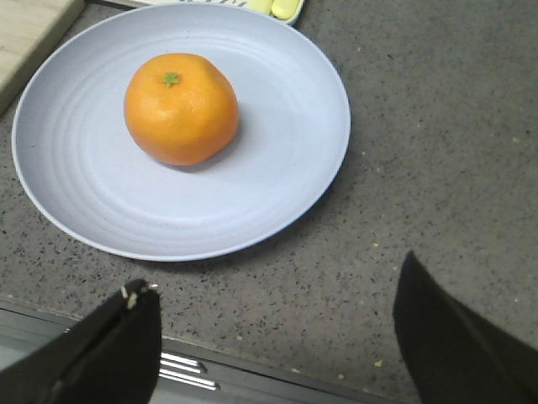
> How wide does the orange at (180, 107) measure?
A: 3.4 cm B: 1.6 cm C: 0.7 cm D: 7.2 cm
D: 7.2 cm
> Depth reading at the orange at (180, 107)?
A: 15.5 cm B: 25.2 cm C: 9.5 cm D: 5.8 cm
B: 25.2 cm
